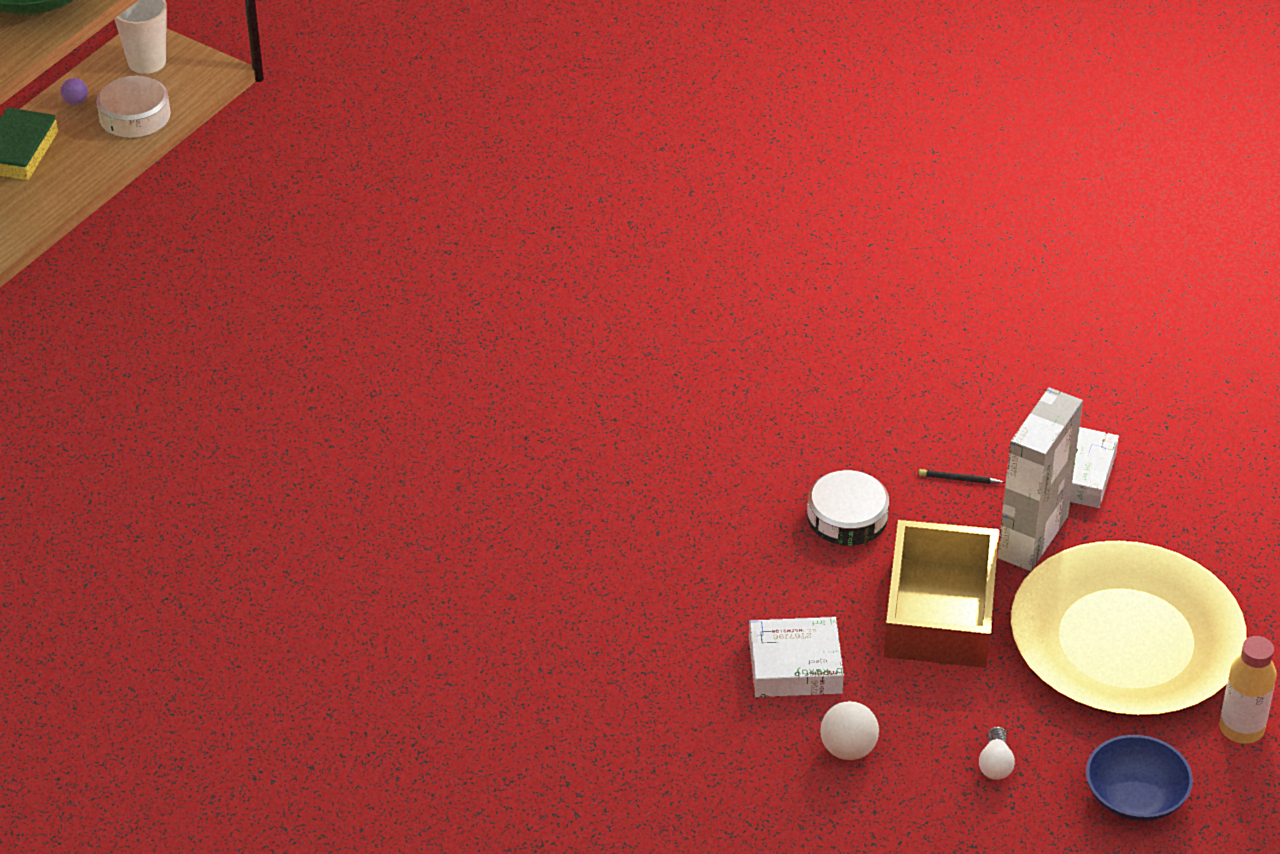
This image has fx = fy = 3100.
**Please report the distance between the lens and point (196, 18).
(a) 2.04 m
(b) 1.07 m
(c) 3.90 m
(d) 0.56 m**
(c) 3.90 m

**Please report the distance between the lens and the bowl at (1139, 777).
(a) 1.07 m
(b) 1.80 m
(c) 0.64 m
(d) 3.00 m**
(d) 3.00 m

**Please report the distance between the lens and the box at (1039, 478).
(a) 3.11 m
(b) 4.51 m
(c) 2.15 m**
(a) 3.11 m

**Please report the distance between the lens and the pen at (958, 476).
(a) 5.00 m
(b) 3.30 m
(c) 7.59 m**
(b) 3.30 m

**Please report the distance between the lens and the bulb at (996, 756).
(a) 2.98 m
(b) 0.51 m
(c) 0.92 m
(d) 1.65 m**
(a) 2.98 m

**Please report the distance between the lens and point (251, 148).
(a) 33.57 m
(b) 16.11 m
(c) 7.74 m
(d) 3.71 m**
(d) 3.71 m

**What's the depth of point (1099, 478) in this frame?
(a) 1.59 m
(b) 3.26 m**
(b) 3.26 m

